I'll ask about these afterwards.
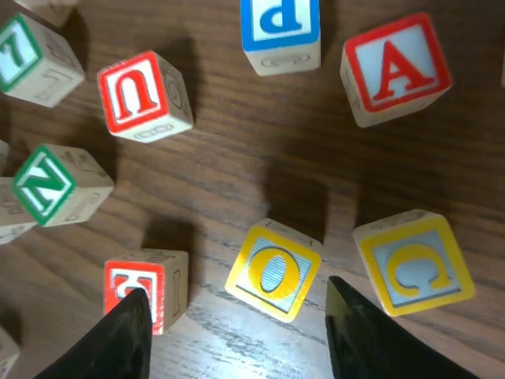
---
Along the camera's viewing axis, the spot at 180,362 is 6.8 inches out.
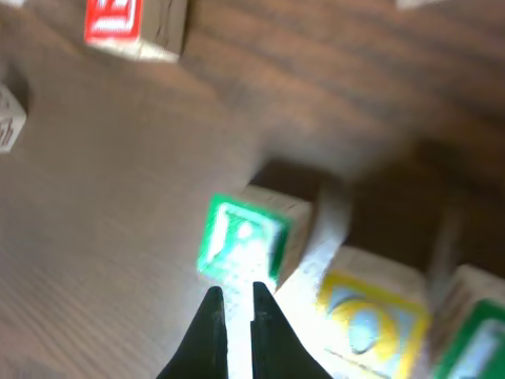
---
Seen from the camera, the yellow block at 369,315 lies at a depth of 4.0 inches.
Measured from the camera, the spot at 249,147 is 5.6 inches away.
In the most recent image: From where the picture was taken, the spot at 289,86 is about 5.3 inches away.
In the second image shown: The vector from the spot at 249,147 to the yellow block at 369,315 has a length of 3.0 inches.
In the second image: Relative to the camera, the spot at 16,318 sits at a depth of 8.6 inches.
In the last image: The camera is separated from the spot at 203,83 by 5.8 inches.
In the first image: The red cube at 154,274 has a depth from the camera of 5.6 inches.
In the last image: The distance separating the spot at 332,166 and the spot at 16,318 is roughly 9.0 inches.
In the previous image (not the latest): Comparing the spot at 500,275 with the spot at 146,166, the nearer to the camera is the spot at 500,275.
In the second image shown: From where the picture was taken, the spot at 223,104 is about 5.7 inches away.
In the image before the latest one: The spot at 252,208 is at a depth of 6.5 inches.
